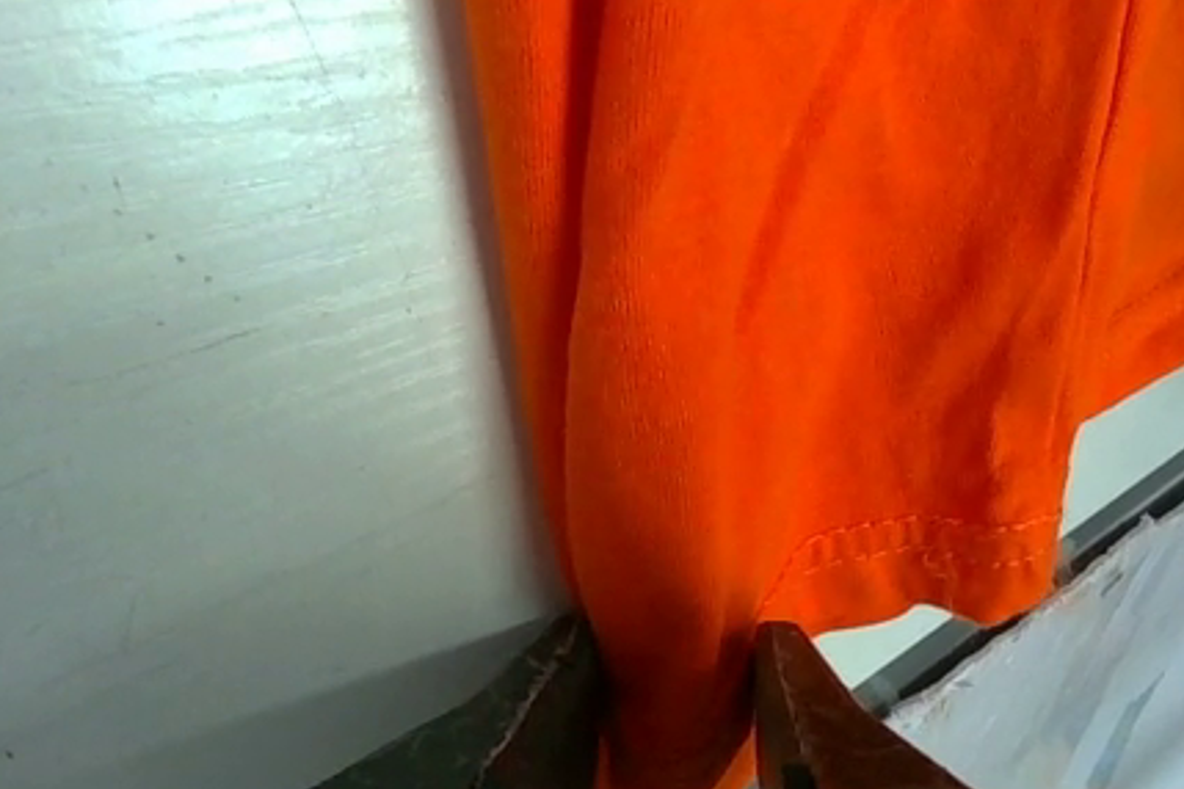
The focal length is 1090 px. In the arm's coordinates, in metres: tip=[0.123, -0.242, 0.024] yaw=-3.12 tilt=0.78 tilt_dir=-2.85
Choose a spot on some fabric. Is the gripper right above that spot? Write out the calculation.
Fabric: at (881, 150)
Going straight down, the gripper lands at: (671, 642)
Offset right in the picture ≈ 0.038 m
Offset up in the picture ≈ 0.058 m
Picture right, in the arm's axes = (cos(yaw), sin(yaw)) = (cos(-3.12), sin(-3.12)) = (-1.000, -0.022)
Picture up, in the arm's axes = (-sin(yaw), cos(yaw)) = (0.022, -1.000)
Move = offset right × picture right + offset up × picture up = 0.038 × (-1.000, -0.022) + 0.058 × (0.022, -1.000) = (-0.037, -0.059) m
New position = tip + move = (0.123, -0.242) + (-0.037, -0.059) = (0.086, -0.301) m
Length of the move = √((-0.037)² + (-0.059)²) = 0.070 m
Lined up (within 0.02 m)? 0.070 ≥ 0.02, so no
